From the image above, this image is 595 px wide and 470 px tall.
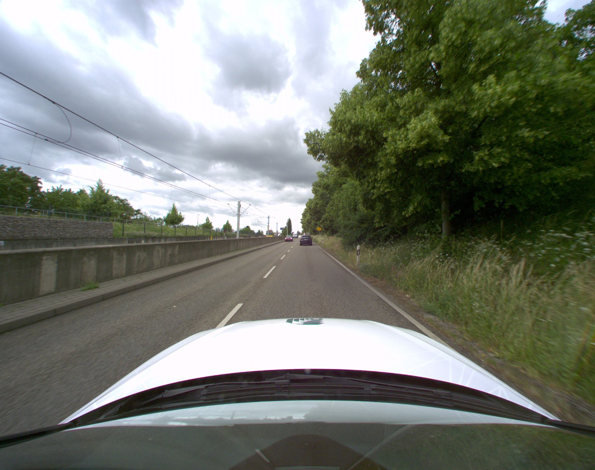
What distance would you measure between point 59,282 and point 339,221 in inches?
566

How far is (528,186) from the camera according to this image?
529 centimetres

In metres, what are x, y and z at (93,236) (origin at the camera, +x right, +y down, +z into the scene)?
(-15.09, 0.24, 16.12)

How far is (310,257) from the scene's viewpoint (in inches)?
580

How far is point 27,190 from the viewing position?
109ft

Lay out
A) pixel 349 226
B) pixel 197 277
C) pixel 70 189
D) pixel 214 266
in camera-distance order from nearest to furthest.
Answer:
pixel 197 277
pixel 214 266
pixel 349 226
pixel 70 189

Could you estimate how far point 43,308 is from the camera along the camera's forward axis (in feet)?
14.3

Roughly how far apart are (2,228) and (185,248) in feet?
31.2

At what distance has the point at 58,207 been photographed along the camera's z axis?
128 ft

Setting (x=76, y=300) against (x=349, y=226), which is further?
(x=349, y=226)

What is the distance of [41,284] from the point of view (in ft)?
16.2

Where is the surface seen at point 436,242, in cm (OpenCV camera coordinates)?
(422, 27, 698)

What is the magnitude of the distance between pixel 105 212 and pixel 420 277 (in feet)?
105

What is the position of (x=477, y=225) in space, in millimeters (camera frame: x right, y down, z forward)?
(7617, -339, 9644)

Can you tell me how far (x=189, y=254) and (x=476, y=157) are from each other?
39.0 ft

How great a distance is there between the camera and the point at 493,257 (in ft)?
17.8

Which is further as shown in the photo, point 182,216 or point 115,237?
point 182,216

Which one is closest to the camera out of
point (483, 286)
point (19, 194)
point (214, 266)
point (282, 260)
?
point (483, 286)

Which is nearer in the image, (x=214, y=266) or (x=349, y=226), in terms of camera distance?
(x=214, y=266)

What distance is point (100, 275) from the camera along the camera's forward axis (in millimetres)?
6383

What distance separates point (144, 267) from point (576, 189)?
14493 mm

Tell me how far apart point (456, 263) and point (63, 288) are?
1001 centimetres

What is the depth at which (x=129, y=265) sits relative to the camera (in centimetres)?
742
